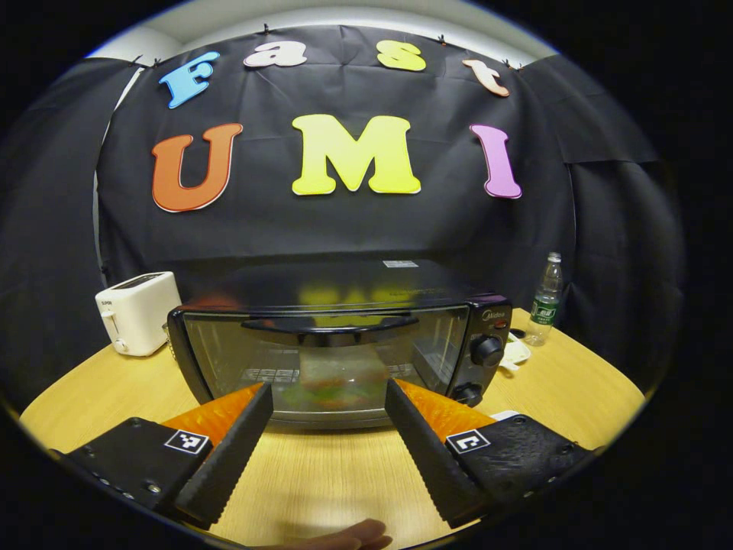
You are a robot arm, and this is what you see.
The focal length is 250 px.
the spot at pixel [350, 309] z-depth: 7.1 inches
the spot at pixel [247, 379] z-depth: 7.6 inches
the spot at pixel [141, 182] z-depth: 17.7 inches
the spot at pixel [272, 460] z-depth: 6.9 inches
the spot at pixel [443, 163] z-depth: 23.5 inches
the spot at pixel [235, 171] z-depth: 20.3 inches
